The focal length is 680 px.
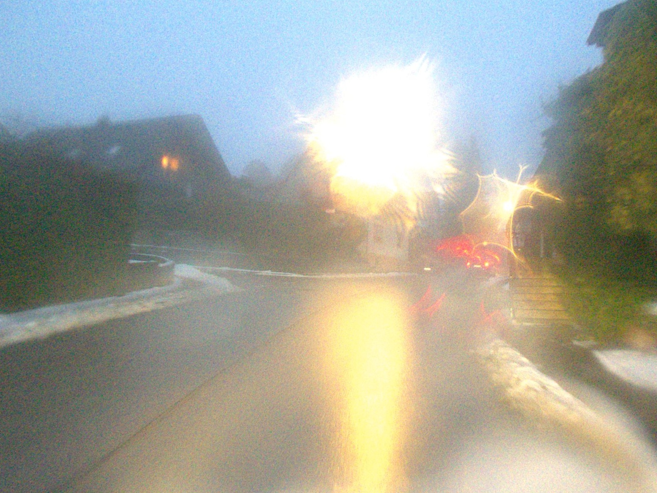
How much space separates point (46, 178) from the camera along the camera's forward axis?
1435cm

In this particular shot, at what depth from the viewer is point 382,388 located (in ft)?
25.0

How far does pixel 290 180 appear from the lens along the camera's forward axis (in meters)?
53.3

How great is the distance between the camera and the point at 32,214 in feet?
43.3

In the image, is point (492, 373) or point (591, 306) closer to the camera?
point (492, 373)

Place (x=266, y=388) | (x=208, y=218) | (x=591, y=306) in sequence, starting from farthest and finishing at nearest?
(x=208, y=218) → (x=591, y=306) → (x=266, y=388)

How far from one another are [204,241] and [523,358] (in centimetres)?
2991

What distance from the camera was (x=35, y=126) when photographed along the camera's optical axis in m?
15.6

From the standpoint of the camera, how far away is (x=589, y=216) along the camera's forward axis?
9.97 meters

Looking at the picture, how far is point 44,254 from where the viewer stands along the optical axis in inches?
547

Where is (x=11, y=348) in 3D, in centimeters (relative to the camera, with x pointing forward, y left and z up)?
(980, 447, -137)

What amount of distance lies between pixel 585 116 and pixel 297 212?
92.4 ft

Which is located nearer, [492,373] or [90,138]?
[492,373]

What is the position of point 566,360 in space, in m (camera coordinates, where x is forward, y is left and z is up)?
(9.18, -3.29, -1.51)

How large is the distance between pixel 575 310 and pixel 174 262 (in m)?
13.7

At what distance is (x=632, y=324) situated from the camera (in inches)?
383

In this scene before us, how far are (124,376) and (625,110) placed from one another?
752cm

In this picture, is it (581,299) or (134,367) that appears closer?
(134,367)

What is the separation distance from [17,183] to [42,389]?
686cm

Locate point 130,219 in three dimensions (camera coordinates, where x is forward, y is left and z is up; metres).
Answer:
(17.23, 4.97, 0.64)

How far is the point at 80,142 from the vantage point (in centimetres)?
1648

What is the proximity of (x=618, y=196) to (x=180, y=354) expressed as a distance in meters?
6.65

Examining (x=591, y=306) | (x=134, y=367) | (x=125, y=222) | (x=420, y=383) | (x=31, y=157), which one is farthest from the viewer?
(x=125, y=222)
